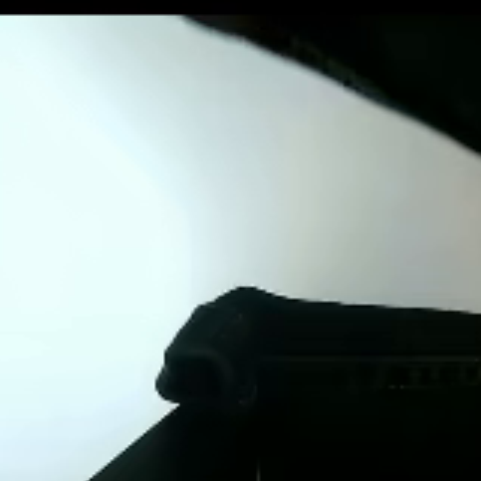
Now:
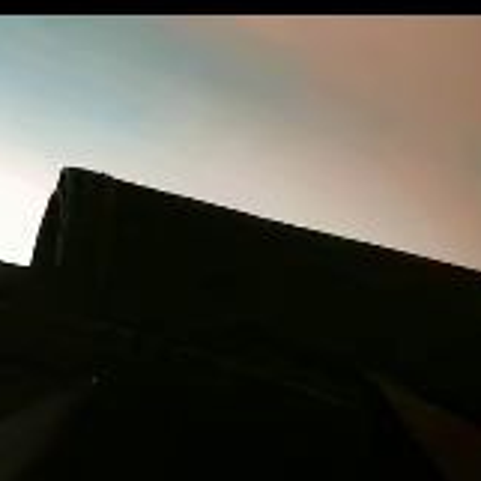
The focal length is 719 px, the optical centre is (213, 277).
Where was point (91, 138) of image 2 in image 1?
out of view
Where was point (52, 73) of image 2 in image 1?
out of view
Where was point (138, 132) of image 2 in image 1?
out of view
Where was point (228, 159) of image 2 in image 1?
out of view
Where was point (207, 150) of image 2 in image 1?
out of view
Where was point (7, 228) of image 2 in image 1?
out of view
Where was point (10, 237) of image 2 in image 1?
out of view
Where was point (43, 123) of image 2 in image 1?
out of view
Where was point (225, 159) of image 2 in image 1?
out of view
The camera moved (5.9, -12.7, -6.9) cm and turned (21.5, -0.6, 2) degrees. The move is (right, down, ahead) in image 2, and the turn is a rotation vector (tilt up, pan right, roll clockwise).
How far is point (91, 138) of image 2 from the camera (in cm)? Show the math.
Match in image 1: out of view, so can't triangulate
Depth by eye ≈ 31.4 cm
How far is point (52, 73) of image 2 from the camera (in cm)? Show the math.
Match in image 1: out of view, so can't triangulate
Depth by eye ≈ 31.7 cm
